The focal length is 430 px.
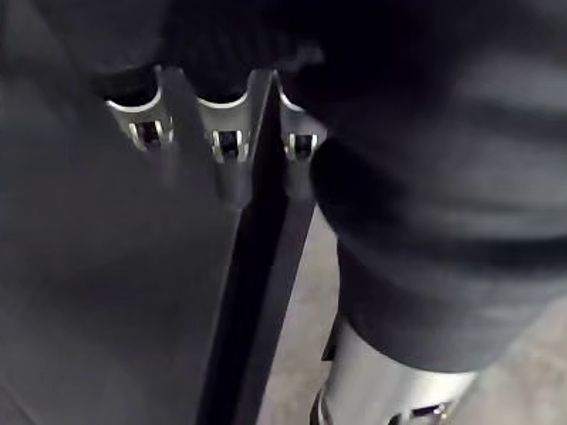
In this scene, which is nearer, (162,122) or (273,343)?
(162,122)

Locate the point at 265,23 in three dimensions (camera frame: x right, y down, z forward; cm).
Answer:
(-0.3, -2.7, 6.6)

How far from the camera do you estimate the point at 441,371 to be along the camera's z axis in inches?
3.26

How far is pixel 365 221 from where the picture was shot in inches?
2.63

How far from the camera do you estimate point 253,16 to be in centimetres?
6.5

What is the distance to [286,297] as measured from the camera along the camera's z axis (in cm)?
23.8

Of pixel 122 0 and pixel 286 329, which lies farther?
pixel 286 329

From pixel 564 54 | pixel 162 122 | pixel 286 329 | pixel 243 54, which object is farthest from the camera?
pixel 286 329

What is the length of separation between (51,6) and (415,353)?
0.271 feet

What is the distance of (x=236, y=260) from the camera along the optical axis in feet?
0.83

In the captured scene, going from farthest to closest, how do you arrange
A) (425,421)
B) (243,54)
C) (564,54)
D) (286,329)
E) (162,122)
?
(286,329) > (162,122) > (425,421) > (243,54) > (564,54)

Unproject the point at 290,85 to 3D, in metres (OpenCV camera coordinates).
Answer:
(0.001, -0.021, 0.074)

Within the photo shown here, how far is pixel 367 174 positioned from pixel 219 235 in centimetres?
20.7

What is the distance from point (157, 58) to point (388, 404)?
0.276ft

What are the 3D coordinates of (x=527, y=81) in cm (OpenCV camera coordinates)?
(2.7, -1.4, 4.9)

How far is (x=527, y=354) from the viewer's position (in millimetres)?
164

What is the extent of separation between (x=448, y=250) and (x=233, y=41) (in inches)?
1.77

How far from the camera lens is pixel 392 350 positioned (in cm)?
8.3

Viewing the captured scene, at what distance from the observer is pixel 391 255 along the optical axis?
0.219ft

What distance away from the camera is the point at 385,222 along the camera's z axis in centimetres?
6.5

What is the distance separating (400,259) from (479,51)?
0.099 ft

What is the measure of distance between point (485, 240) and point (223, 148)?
0.329 ft
